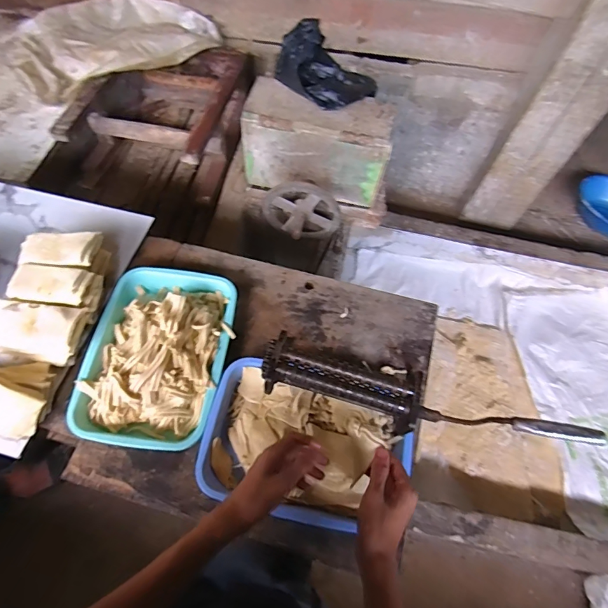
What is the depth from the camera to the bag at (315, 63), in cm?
96.0
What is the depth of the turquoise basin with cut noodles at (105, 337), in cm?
70.3
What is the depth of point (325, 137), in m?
0.99
